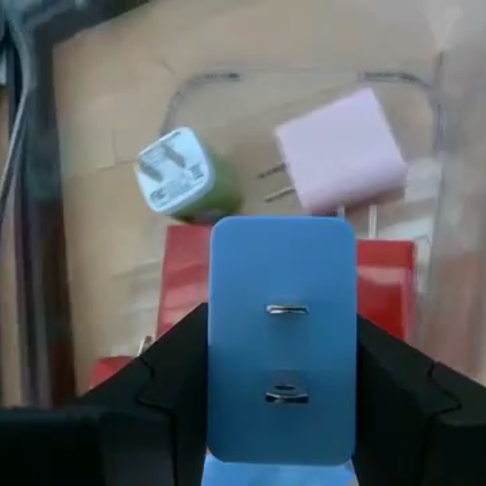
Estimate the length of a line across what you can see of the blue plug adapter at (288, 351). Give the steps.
Physical size ≈ 2.8 cm
Endpoints: (209, 350), (356, 352)
Size in the image = √((356 − 209)² + (352 − 350)²) = 147 px
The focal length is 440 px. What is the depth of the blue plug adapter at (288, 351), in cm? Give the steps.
Depth = focal length × physical size / size in the image = 440 × 2.8 / 147 = 8.4 cm
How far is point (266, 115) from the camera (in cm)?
22.5
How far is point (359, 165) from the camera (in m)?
0.17
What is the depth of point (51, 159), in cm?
26.7
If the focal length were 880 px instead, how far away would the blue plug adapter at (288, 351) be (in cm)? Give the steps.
Depth = focal length × physical size / size in the image = 880 × 2.8 / 147 = 16.8 cm
